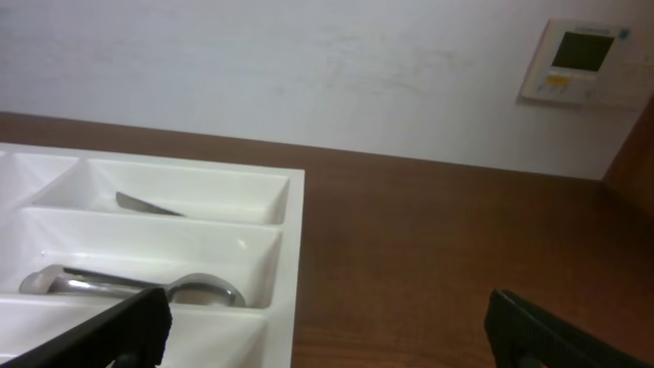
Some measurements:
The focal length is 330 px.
Operator: how far away is the tray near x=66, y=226 from the camera in this shot
Answer in a sentence.
Robot: The range from the camera to the tray is 311 mm.
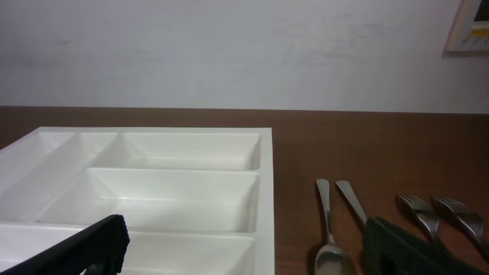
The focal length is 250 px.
Operator: how far away is the polished steel fork near x=418, y=210 from the camera in this shot
Answer in a sentence.
Robot: The range from the camera to the polished steel fork near x=418, y=210 is 306 mm.
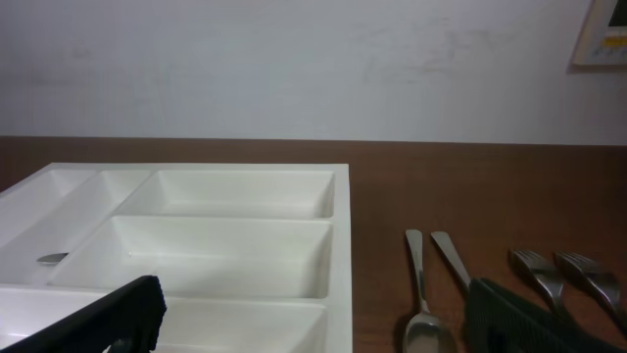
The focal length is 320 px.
Operator: how far away is the metal spoon near x=427, y=338 from the camera in this shot
Answer in a sentence.
Robot: The range from the camera to the metal spoon near x=427, y=338 is 258 mm.
